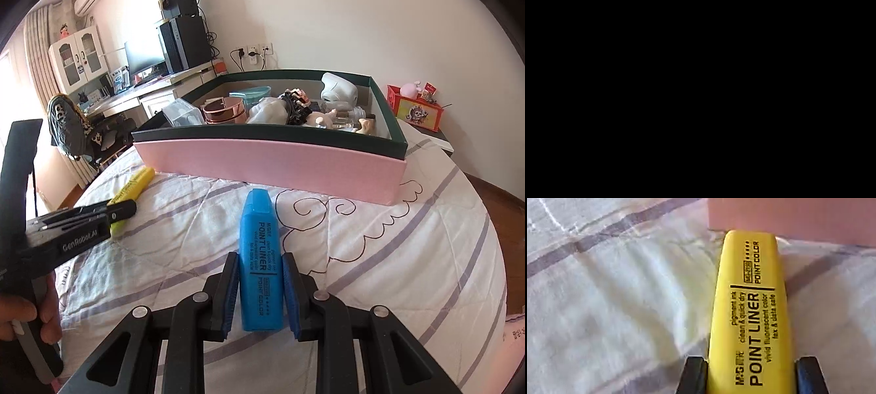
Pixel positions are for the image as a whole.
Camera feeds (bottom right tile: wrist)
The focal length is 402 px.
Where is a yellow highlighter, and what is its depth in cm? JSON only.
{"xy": [751, 353], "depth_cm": 11.0}
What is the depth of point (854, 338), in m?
0.137
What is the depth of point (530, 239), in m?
0.159
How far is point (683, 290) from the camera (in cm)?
14.6
